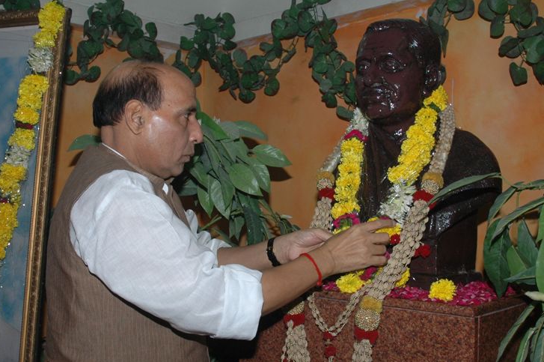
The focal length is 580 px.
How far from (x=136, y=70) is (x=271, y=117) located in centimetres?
181

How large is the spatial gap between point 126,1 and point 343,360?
99.5 inches

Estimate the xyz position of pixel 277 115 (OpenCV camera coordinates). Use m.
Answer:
(0.04, -0.40, 3.51)

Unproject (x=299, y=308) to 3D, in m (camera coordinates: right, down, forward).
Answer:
(0.10, 0.46, 2.11)

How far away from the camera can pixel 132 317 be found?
1600 millimetres

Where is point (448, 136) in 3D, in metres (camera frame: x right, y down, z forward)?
(0.66, -0.17, 2.17)

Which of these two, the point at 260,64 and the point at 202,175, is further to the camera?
the point at 260,64

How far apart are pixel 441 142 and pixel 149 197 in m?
1.15

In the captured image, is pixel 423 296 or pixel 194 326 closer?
pixel 194 326

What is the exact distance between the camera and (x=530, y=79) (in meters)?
2.52

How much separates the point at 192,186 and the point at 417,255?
1042 millimetres

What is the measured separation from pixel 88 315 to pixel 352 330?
0.90 meters

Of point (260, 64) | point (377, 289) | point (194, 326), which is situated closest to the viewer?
point (194, 326)

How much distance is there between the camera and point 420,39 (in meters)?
2.15

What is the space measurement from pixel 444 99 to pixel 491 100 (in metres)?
0.48

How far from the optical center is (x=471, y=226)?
219 centimetres

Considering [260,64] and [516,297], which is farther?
[260,64]

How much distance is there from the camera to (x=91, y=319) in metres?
1.58

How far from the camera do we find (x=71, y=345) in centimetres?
160

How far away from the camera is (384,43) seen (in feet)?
6.99

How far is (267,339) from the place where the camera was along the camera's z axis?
227 cm

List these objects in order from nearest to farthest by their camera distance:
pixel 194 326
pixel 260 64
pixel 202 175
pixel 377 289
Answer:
pixel 194 326 < pixel 377 289 < pixel 202 175 < pixel 260 64

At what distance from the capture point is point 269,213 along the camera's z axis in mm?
2632
